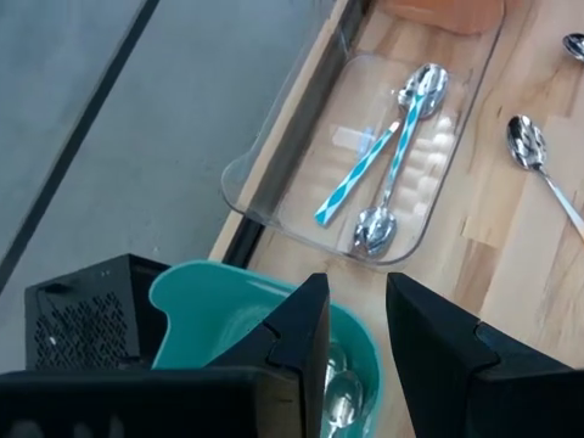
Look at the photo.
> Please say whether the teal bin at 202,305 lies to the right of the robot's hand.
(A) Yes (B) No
B
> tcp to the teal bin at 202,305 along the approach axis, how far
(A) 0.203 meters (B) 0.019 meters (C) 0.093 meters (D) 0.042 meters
A
